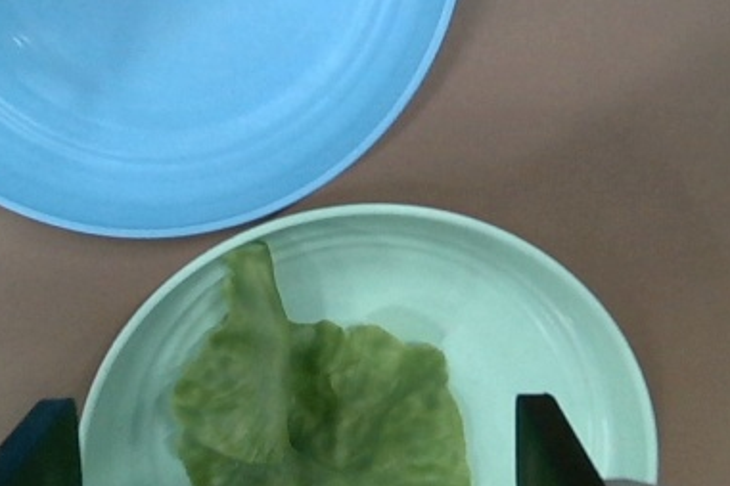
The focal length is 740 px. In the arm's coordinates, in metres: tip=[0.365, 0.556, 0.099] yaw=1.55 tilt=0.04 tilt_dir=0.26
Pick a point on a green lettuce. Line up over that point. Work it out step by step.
Green lettuce: pixel (322, 448)
Going straight down, the gripper lands at: (310, 268)
Offset right in the picture ≈ 0.003 m
Offset up in the picture ≈ -0.065 m
Picture right, in the arm's axes = (cos(yaw), sin(yaw)) = (cos(1.55), sin(1.55)) = (0.021, 1.000)
Picture up, in the arm's axes = (-sin(yaw), cos(yaw)) = (-1.000, 0.021)
Move = offset right * picture right + offset up * picture up = 0.003 * (0.021, 1.000) + (-0.065) * (-1.000, 0.021) = (0.065, 0.002) m
New position = tip + move = (0.365, 0.556) + (0.065, 0.002) = (0.430, 0.558) m
Distance to move = sqrt(0.065^2 + 0.002^2) = 0.065 m
Lined up already (within 0.02 m)? 0.065 >= 0.02, so no
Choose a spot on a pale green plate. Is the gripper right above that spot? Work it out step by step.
Pale green plate: pixel (571, 333)
Going straight down, the gripper lands at: (310, 268)
Offset right in the picture ≈ 0.090 m
Offset up in the picture ≈ -0.023 m
Picture right, in the arm's axes = (cos(yaw), sin(yaw)) = (cos(1.55), sin(1.55)) = (0.021, 1.000)
Picture up, in the arm's axes = (-sin(yaw), cos(yaw)) = (-1.000, 0.021)
Move = offset right * picture right + offset up * picture up = 0.090 * (0.021, 1.000) + (-0.023) * (-1.000, 0.021) = (0.025, 0.090) m
New position = tip + move = (0.365, 0.556) + (0.025, 0.090) = (0.390, 0.646) m
Distance to move = sqrt(0.025^2 + 0.090^2) = 0.093 m
Lined up (within 0.02 m)? 0.093 >= 0.02, so no
